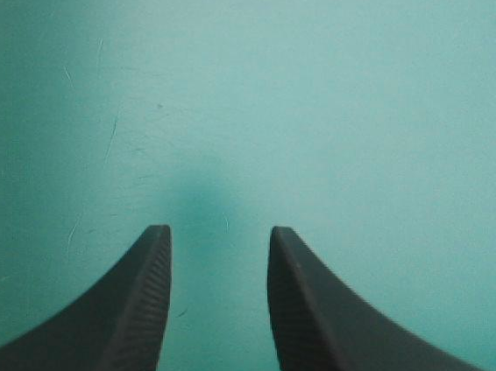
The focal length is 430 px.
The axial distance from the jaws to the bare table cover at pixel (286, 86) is 23.4 cm.
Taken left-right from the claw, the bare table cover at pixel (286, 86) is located 5.5 cm right.
